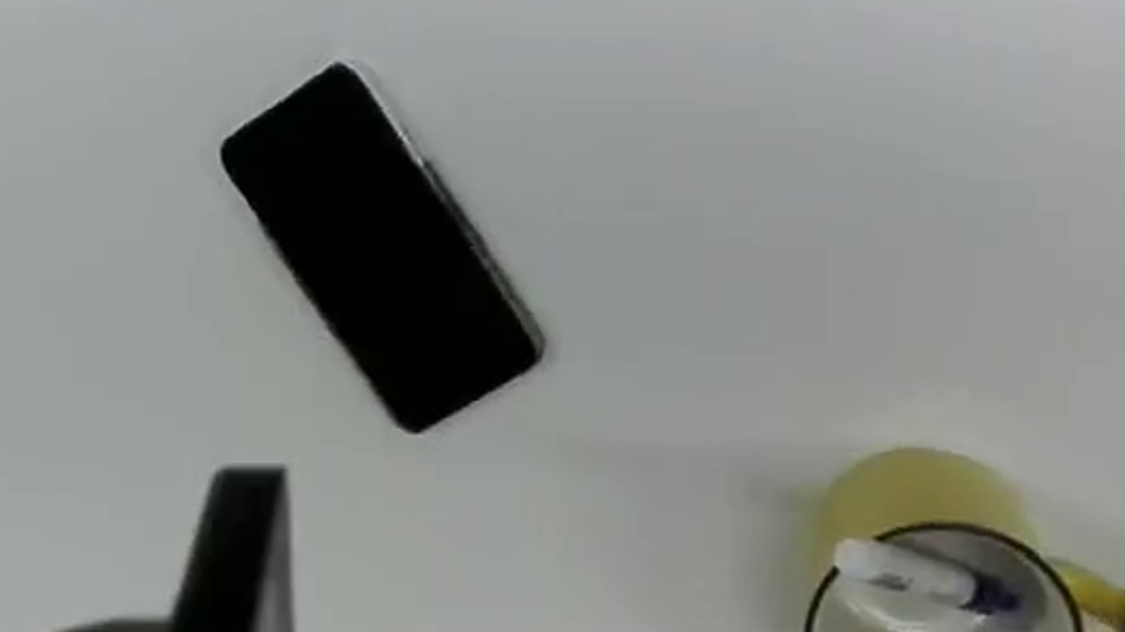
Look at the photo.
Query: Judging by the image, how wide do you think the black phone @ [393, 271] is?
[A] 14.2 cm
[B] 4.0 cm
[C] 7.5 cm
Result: C
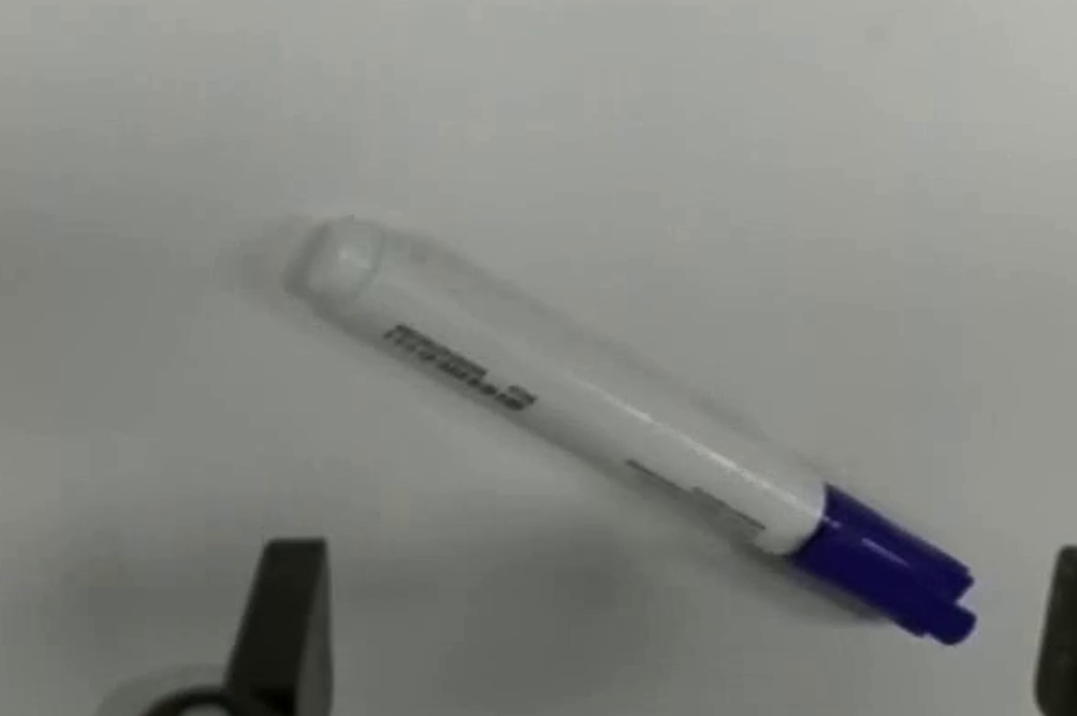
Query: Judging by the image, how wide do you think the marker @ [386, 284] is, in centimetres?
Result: 1.8 cm
